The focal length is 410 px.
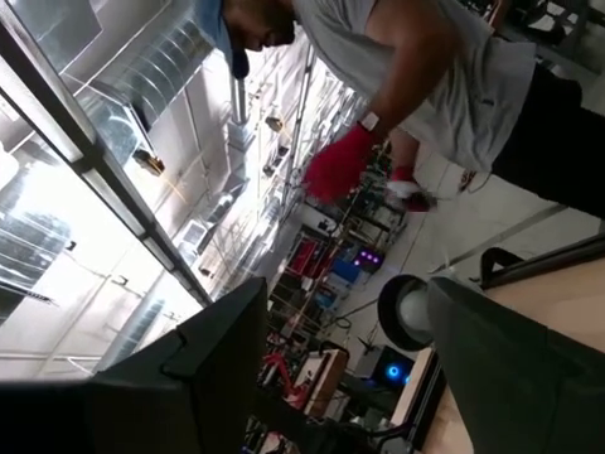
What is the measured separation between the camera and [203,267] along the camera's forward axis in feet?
16.766

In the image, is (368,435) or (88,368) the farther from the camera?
(88,368)

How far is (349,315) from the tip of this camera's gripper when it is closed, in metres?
4.983

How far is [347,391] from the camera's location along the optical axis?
2.200 m

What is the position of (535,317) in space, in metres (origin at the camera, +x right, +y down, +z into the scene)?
(0.320, 0.124, 0.552)

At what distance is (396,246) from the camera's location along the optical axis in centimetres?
537.6

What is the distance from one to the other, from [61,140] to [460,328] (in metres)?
2.075

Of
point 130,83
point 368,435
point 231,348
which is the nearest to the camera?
point 231,348

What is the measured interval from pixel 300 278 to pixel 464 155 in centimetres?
434.4

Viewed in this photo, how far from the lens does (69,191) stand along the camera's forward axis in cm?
261.3

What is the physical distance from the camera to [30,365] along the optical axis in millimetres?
3496

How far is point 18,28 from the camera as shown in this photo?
51.44 inches

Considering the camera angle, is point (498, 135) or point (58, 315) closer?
point (498, 135)

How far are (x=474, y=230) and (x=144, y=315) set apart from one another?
11.729 ft

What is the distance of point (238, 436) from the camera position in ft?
0.269

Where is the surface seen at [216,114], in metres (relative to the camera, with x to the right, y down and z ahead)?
(-0.942, -1.239, 4.509)

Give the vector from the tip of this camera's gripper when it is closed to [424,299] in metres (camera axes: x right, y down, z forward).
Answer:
(0.173, 0.093, 0.515)

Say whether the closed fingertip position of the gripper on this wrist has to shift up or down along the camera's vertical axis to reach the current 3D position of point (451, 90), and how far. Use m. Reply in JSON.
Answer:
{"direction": "up", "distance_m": 0.282}

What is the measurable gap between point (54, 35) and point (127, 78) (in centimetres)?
88.6

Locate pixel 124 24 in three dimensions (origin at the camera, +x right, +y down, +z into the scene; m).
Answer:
(-1.233, -1.403, 2.846)

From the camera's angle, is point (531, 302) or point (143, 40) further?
point (143, 40)

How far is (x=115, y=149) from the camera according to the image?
283.7cm

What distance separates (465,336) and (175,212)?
4.741 meters

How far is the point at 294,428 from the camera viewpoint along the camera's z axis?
67.6 cm

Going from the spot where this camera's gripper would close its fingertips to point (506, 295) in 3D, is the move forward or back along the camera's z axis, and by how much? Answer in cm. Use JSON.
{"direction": "forward", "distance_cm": 54.9}

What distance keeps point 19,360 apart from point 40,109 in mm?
2629

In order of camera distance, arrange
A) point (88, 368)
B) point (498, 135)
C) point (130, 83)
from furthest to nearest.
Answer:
point (88, 368) > point (130, 83) > point (498, 135)
